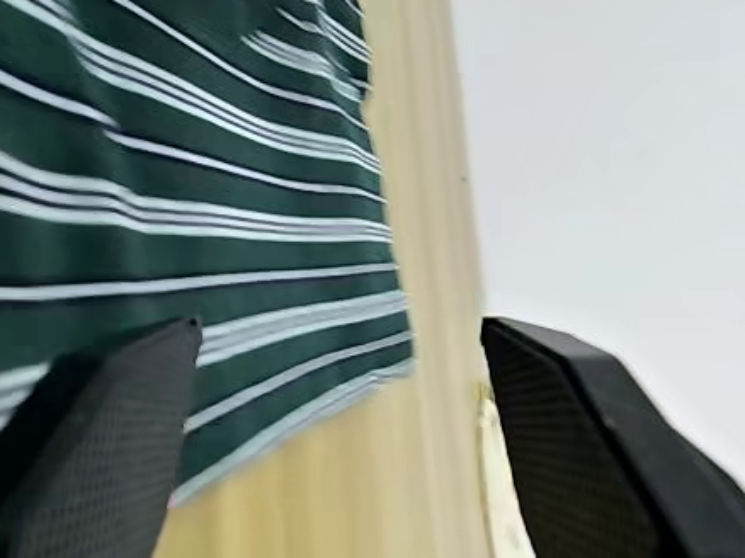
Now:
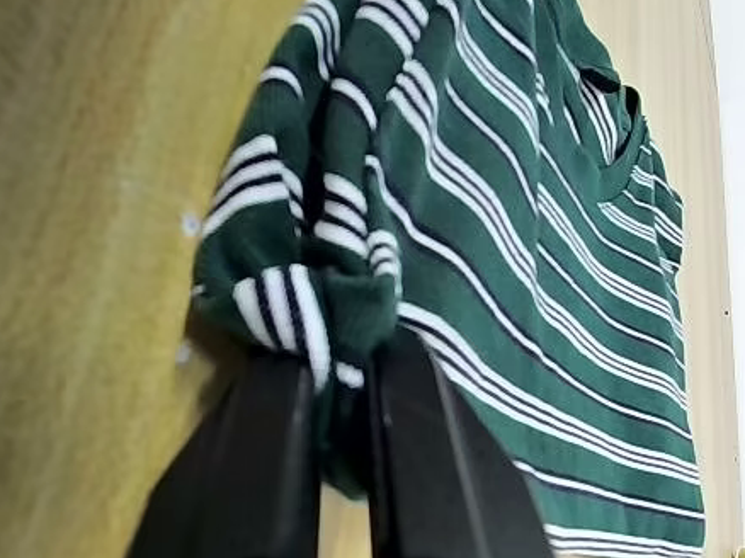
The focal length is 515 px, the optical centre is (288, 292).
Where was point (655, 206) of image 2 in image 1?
[323, 41]
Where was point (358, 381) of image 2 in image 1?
out of view
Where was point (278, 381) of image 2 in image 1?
moved
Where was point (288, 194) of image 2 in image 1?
out of view
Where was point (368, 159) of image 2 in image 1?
out of view
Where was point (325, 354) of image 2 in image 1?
out of view
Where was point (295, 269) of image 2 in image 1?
out of view
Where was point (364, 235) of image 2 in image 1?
out of view
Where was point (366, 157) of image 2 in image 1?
out of view
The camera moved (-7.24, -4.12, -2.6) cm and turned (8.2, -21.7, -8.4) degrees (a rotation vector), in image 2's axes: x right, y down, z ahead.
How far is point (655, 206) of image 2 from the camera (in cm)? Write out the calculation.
Same point in image 1: (323, 41)
Lens distortion: small
Without the rotation = (323, 41) rotated by (-8.2, 21.7, 8.4) degrees = (560, 127)
Parallax in x = 560 - 655 = -95 px
Pixels from centre = 560 - 288 = 272 px
Depth = (focal length * move right - pixels from centre * move ahead) / parallax = (515 * (-7.24) - 272 * (-2.6)) / (-95) = (-3728.6 - (-707.2)) / (-95) = -3021.4 / (-95) = 31.8 cm
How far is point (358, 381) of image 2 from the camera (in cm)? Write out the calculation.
Same point in image 1: out of view, so can't triangulate
Depth ~ 8.0 cm
